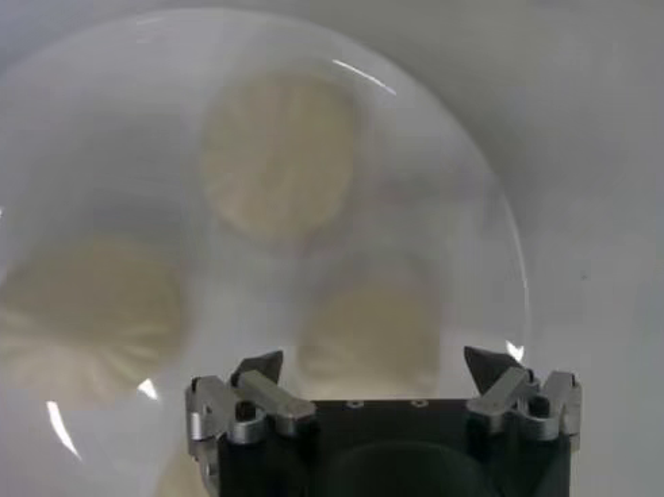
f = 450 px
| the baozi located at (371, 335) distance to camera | 24.8 cm |
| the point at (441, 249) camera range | 24.8 cm |
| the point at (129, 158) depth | 22.7 cm |
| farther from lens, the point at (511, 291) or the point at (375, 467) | the point at (511, 291) |
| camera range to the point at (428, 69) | 25.5 cm |
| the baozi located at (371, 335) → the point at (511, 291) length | 8.4 cm |
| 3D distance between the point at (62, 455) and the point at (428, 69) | 28.4 cm |
